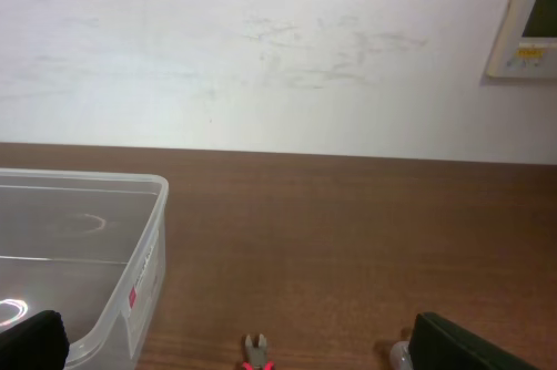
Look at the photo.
remaining TCP advance to the container at (17, 243)? A rough figure will do.
24 cm.

The gripper needs to line up with the container at (17, 243); what side-to-side move does that take? A rough figure will do.
22 cm left.

